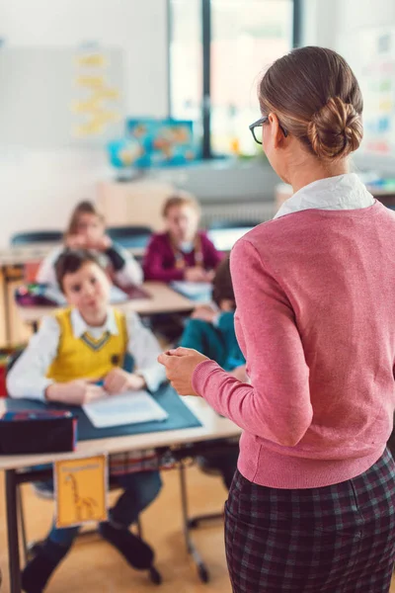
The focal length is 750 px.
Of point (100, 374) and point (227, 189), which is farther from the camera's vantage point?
point (227, 189)

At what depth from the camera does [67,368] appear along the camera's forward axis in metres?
2.48

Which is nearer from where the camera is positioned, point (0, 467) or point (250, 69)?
point (0, 467)

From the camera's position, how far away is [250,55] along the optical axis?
650cm

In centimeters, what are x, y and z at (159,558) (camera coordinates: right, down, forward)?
(-13, 93, 263)

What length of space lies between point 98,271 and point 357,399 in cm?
157

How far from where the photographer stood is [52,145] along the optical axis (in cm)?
598

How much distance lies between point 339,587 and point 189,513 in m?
1.81

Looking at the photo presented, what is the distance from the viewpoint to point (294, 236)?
3.40ft

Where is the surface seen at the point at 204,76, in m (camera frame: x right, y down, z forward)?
(0.06, -1.87, 6.35)

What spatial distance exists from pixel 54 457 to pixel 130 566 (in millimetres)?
898

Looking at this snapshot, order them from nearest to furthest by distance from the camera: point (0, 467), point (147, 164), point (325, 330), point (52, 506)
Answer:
point (325, 330) < point (0, 467) < point (52, 506) < point (147, 164)

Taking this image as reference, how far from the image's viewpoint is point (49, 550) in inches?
89.4

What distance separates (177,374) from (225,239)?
3888 mm

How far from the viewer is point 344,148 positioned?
1069 mm

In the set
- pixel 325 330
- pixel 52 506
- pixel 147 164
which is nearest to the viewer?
pixel 325 330

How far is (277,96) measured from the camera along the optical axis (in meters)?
1.05

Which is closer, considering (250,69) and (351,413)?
(351,413)

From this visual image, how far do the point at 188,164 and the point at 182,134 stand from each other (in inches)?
10.1

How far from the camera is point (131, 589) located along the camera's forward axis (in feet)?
8.04

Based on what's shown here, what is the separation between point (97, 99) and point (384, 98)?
2.24 m

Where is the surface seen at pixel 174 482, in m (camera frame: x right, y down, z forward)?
(-0.10, 0.80, 3.21)

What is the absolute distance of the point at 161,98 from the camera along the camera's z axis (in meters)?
6.24
